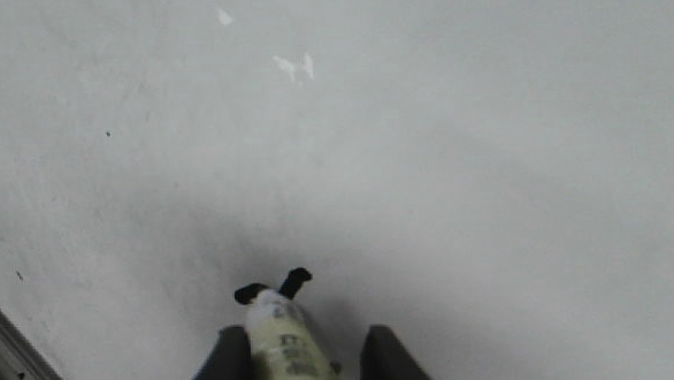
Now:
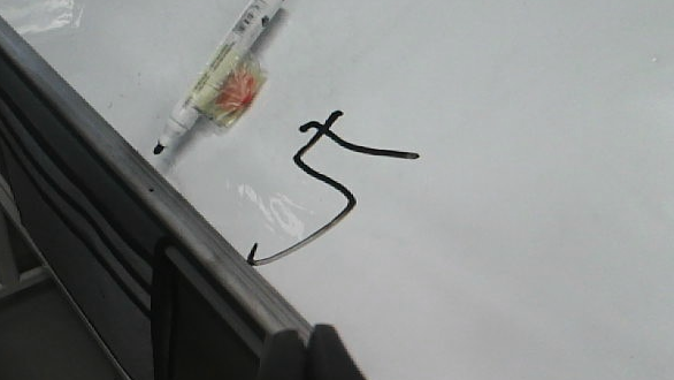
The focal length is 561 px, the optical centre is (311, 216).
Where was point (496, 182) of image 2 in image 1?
out of view
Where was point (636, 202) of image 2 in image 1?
out of view
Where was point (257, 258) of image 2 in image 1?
out of view
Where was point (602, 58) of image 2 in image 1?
out of view
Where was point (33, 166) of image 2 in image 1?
out of view
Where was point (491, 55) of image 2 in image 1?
[629, 165]
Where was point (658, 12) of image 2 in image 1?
out of view
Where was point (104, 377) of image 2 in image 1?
hidden
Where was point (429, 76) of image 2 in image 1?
[482, 206]
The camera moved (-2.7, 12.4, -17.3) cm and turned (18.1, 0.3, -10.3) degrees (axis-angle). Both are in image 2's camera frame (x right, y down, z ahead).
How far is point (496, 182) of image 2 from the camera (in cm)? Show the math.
Match in image 1: out of view, so can't triangulate
Depth by eye ≈ 27.7 cm
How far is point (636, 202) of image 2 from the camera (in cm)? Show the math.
Match in image 1: out of view, so can't triangulate
Depth by eye ≈ 25.1 cm
